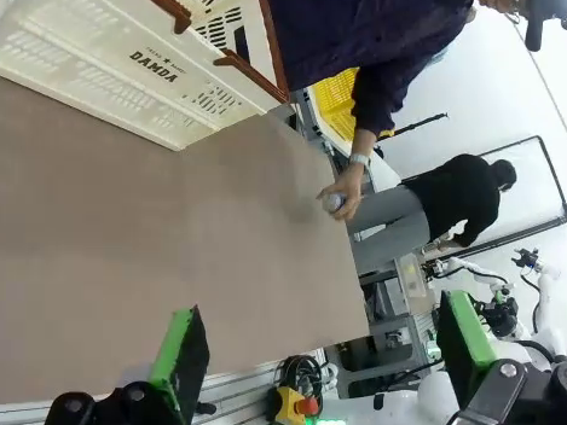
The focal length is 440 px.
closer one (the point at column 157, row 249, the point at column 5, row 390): The point at column 5, row 390.
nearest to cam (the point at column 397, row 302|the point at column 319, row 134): The point at column 319, row 134.
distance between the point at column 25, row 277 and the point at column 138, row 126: 280 millimeters.
